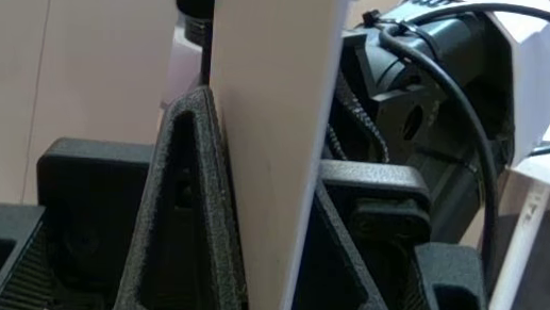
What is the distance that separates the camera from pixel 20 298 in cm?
16.6

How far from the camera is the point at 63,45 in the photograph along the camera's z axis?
3.625 ft

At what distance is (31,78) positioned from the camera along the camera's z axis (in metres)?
1.087

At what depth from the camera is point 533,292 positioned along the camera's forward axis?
2.003 m
